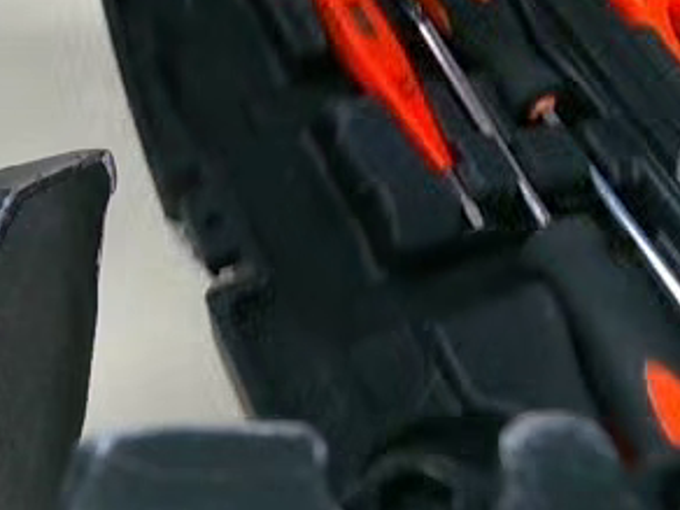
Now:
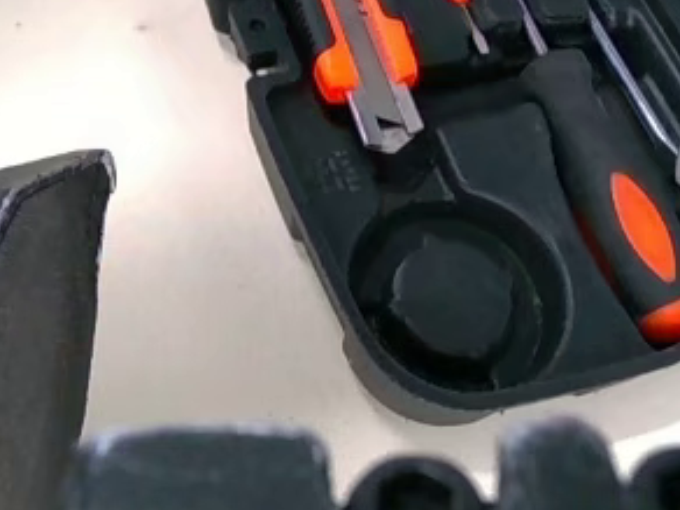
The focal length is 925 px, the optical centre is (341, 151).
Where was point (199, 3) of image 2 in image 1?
[146, 196]
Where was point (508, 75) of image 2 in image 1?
[509, 247]
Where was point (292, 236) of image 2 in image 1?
hidden
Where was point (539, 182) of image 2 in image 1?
[559, 380]
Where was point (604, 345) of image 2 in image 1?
out of view
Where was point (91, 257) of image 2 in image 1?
on the gripper
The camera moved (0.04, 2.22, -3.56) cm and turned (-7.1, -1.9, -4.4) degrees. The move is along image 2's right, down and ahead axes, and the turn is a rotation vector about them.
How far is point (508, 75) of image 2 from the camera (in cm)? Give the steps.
In image 1: (509, 247)
Lens distortion: small
With the camera's turn undone = (509, 247) rotated by (7.1, 1.9, 4.4) degrees = (536, 146)
Shift in y = 146 − 75 = 71 px
Pixels from centre = 146 − 151 = -5 px
Depth = (focal length × move down − pixels from centre × move ahead) / shift = (925 × 2.22 − (-5) × (-3.56)) / 71 = (2053.5 − 17.8) / 71 = 2035.7 / 71 = 28.7 cm
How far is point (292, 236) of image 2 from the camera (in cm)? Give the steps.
In image 1: hidden, so can't triangulate
Estimated depth ≈ 25.3 cm
